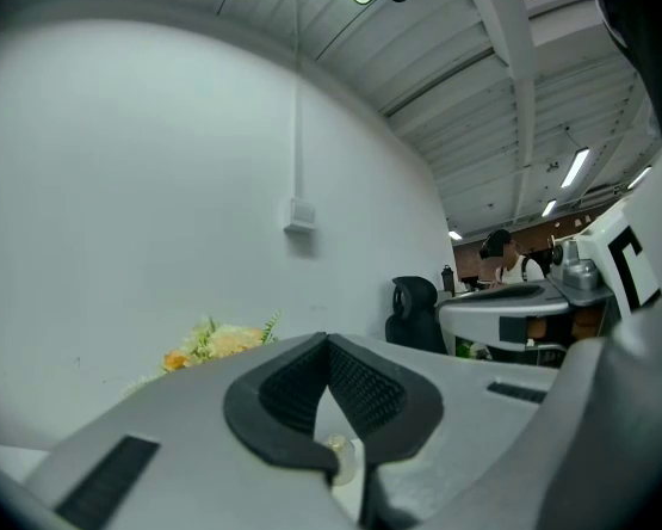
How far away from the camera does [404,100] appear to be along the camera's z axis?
1.22 meters

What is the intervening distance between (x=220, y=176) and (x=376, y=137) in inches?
41.05

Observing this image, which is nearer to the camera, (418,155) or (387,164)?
(387,164)

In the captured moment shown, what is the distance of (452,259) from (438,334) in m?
1.36

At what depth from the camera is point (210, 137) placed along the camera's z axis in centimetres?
34.2

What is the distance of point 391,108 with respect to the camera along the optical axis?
4.262ft

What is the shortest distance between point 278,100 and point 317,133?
0.649 ft

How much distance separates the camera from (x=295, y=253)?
1.594 ft

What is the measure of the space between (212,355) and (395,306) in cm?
69.1

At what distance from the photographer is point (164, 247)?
0.28m

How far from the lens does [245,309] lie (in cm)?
38.0

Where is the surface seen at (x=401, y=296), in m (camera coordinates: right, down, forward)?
(0.299, 0.138, 0.739)

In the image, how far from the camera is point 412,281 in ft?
2.46

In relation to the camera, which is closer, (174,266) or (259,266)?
(174,266)

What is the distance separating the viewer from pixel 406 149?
139.0 cm

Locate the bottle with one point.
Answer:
[341, 455]

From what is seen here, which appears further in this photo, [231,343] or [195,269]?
[195,269]

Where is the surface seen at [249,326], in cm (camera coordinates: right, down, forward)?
(-18.3, 14.2, 38.1)
